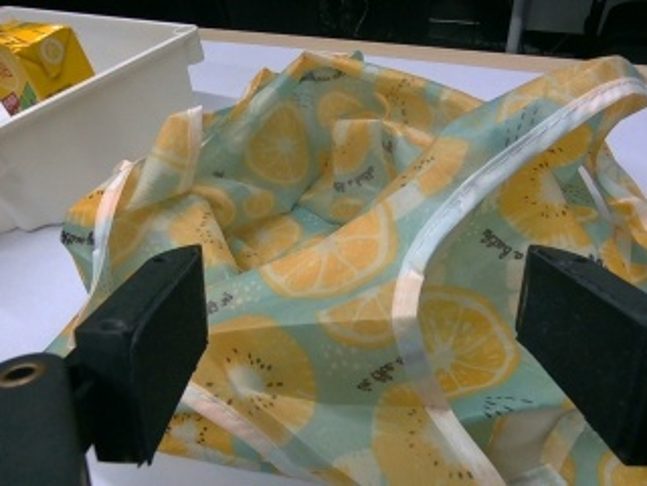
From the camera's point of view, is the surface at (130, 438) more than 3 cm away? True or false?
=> true
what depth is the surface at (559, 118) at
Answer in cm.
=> Roughly 13.9 cm.
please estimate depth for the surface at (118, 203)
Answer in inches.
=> That's 7.3 in.
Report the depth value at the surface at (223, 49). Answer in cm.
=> It's roughly 52.7 cm from the lens.
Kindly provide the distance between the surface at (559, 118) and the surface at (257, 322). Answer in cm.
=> roughly 11.5 cm
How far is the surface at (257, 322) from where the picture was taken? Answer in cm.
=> That's 13.8 cm.
